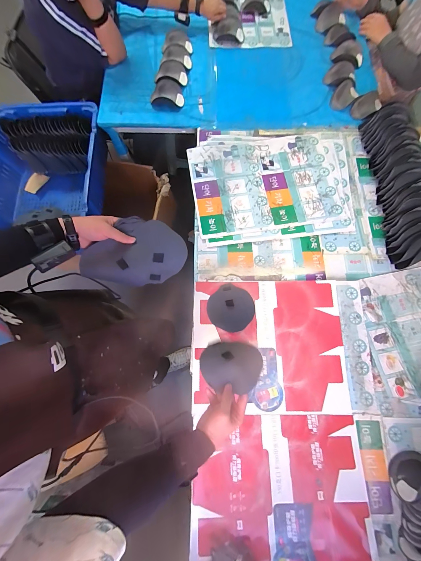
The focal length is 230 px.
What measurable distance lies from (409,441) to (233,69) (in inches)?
62.53

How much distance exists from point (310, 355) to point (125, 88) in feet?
4.426

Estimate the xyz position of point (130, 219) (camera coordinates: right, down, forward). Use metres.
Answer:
(-0.191, -0.146, 0.543)

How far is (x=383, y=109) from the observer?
2.858ft

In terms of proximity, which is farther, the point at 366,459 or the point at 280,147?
the point at 280,147

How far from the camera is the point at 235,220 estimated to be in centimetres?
82.9

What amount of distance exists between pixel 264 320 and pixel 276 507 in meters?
0.495

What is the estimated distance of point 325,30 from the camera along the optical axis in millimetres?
1178

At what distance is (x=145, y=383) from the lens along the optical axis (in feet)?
2.047

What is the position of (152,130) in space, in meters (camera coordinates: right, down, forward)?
(-0.261, -0.675, 1.025)

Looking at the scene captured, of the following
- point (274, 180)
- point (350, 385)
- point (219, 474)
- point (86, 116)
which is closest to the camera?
point (219, 474)

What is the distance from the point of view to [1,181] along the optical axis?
108.0 cm

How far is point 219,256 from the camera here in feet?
2.609

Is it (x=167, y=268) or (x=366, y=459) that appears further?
(x=366, y=459)

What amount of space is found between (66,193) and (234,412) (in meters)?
1.130

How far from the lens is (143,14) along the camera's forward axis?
1148mm

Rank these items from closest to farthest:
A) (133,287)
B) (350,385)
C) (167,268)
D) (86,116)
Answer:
1. (167,268)
2. (350,385)
3. (86,116)
4. (133,287)

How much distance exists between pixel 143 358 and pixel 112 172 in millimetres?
992

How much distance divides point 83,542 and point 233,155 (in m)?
1.062

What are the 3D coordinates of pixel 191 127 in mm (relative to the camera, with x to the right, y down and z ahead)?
(-81, -662, 982)

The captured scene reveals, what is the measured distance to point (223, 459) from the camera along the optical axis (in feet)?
2.076

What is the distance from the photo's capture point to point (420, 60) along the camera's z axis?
1.089m

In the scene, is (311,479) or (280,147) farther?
(280,147)
